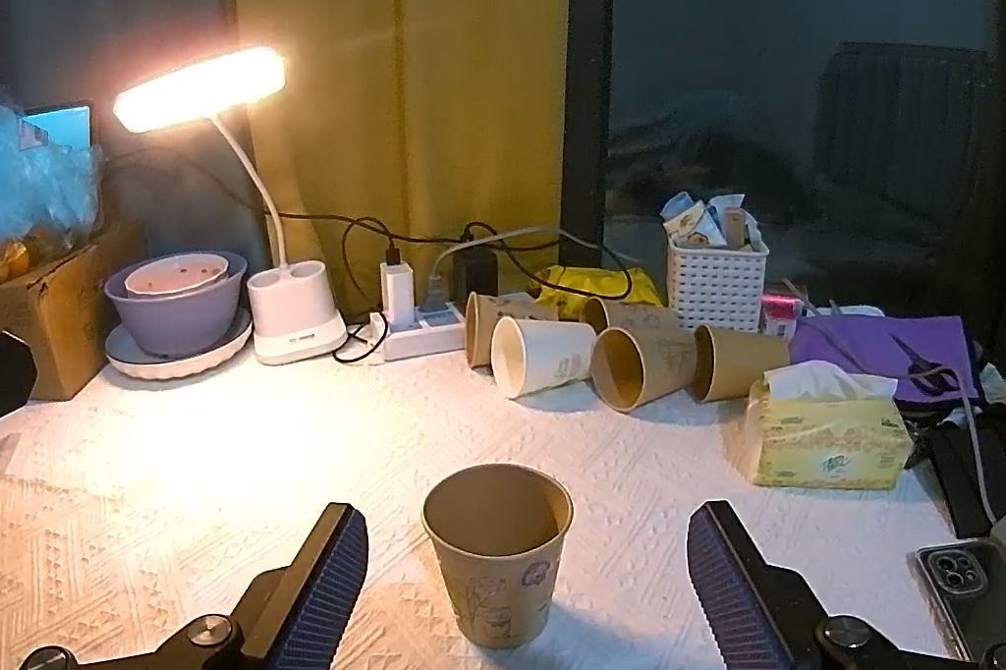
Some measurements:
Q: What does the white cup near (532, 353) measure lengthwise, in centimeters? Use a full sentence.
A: Physically, the white cup near (532, 353) is about 9.0 centimeters in length.
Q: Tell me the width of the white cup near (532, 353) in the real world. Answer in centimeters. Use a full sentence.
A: A gripper closing on the white cup near (532, 353) needs an opening of about 6.0 centimeters.
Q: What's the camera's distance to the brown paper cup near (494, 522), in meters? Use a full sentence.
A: The distance from the camera to the brown paper cup near (494, 522) is 0.322 meters.
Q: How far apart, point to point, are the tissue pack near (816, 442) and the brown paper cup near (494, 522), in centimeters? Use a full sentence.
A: The direct distance between the tissue pack near (816, 442) and the brown paper cup near (494, 522) works out to 23.9 centimeters.
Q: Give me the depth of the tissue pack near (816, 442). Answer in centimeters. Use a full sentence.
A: From the lens, the tissue pack near (816, 442) is about 39.6 centimeters away.
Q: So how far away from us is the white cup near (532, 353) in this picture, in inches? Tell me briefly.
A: The white cup near (532, 353) sits 20.4 inches from the camera.
